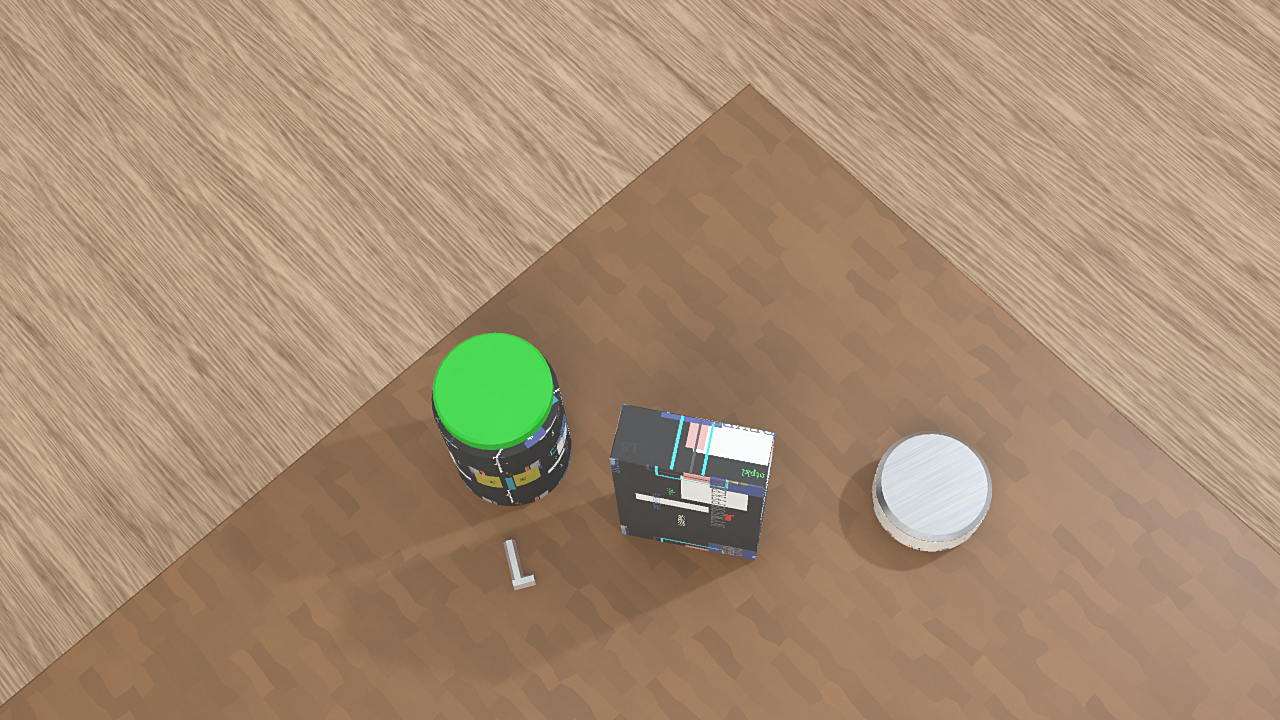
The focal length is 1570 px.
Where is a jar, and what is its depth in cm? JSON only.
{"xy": [502, 418], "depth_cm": 106.7}
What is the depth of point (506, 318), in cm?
124.7
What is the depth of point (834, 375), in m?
1.219
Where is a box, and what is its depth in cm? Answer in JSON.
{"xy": [691, 480], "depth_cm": 101.9}
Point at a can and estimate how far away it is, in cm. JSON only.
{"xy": [931, 491], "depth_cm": 114.5}
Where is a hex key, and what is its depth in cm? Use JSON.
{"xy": [516, 567], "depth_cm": 116.2}
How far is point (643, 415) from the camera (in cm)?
102.4
